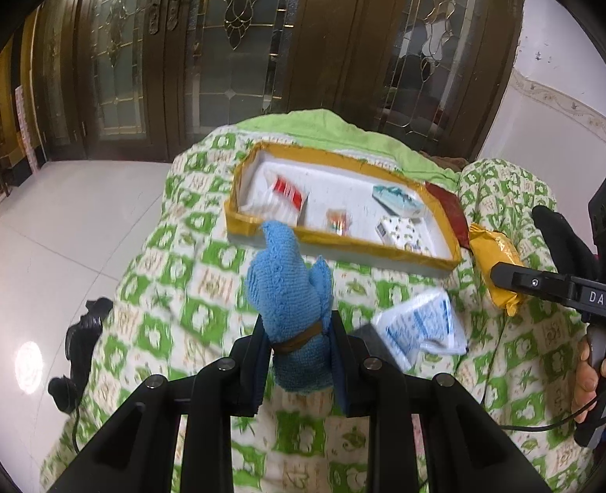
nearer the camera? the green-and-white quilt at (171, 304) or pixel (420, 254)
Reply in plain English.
Checking the green-and-white quilt at (171, 304) against pixel (420, 254), the one with less depth is the green-and-white quilt at (171, 304).
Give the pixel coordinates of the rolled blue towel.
(288, 288)
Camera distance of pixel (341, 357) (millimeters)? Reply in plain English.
Measured from the camera, pixel (341, 357) is 83 mm away.
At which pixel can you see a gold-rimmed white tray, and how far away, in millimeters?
(339, 243), 244 mm
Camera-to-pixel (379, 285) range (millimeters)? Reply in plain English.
The camera sees pixel (379, 285) at a depth of 263 mm.
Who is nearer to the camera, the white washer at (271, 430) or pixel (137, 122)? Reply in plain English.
I can't spot any white washer.
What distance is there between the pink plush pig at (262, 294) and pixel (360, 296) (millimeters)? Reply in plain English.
I don't see a pink plush pig.
